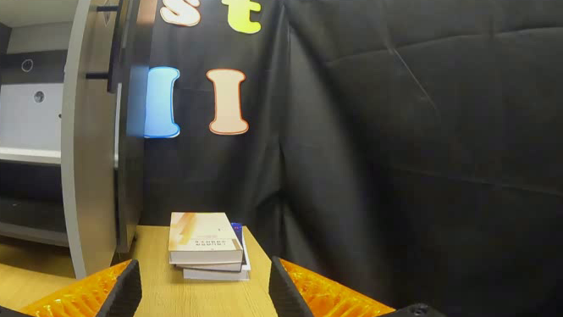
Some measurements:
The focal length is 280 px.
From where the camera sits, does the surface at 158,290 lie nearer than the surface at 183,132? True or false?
True
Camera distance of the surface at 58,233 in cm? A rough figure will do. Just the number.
43
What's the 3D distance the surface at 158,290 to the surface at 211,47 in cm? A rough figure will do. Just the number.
104
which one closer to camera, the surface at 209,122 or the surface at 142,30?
surface at 142,30
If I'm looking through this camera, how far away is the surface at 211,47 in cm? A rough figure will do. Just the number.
104
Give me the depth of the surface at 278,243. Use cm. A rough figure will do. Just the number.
118
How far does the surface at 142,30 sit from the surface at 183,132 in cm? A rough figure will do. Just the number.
53
